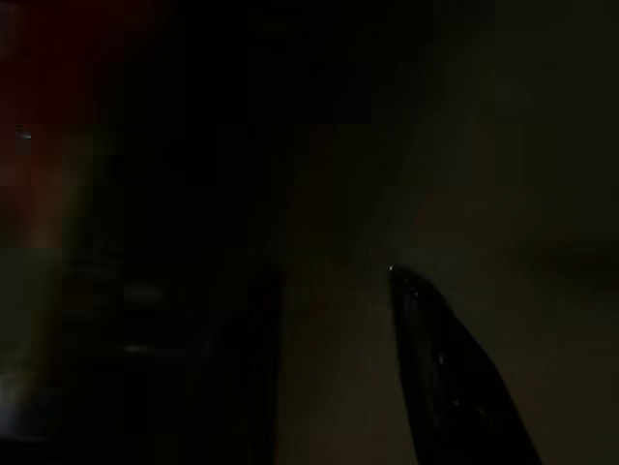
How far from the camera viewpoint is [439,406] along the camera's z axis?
6.8cm

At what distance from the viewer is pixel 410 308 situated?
87mm

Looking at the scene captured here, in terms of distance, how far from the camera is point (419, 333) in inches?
3.17
